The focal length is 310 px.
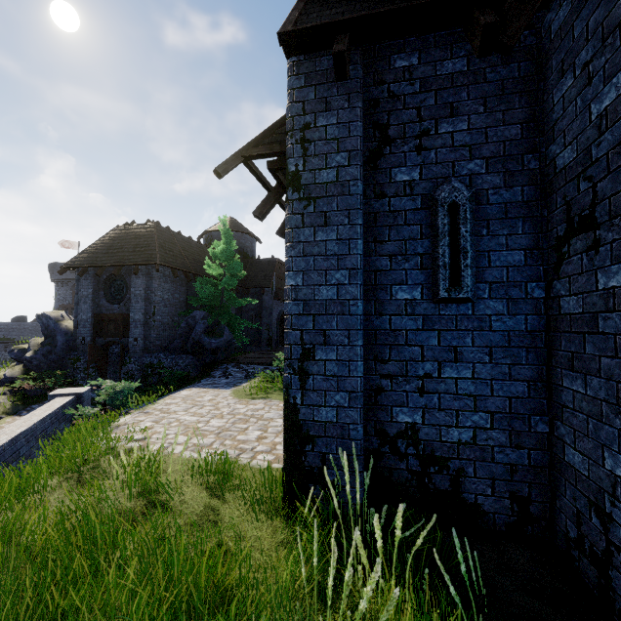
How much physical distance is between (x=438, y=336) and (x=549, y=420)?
1481 millimetres

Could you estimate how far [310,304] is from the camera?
3930mm

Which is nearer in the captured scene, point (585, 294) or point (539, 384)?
point (585, 294)

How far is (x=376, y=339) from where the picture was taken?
3.93m

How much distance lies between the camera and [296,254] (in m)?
4.00

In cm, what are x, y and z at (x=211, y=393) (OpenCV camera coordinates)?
(-344, 286, 1084)

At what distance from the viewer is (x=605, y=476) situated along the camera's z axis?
261 cm

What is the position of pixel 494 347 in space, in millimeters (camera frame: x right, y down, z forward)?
(2137, 424, 3627)

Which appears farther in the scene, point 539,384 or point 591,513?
point 539,384

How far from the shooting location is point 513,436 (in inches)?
139

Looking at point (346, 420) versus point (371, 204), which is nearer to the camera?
point (346, 420)

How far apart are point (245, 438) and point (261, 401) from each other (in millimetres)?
3233

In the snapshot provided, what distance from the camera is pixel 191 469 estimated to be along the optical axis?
4.77m

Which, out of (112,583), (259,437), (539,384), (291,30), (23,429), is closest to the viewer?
(112,583)

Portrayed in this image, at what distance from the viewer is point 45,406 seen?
9181mm

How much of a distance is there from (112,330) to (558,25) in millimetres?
22310

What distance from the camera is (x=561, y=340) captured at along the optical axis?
10.6 ft

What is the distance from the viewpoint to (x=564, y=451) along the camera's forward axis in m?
3.20

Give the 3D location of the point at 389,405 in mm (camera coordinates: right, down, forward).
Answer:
(971, 1175, 3859)

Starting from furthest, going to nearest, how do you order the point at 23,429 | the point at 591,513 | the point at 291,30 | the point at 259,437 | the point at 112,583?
the point at 23,429 → the point at 259,437 → the point at 291,30 → the point at 591,513 → the point at 112,583

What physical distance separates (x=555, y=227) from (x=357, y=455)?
3.36 m

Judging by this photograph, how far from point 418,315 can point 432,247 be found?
2.80 feet

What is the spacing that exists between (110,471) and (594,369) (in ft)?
20.6
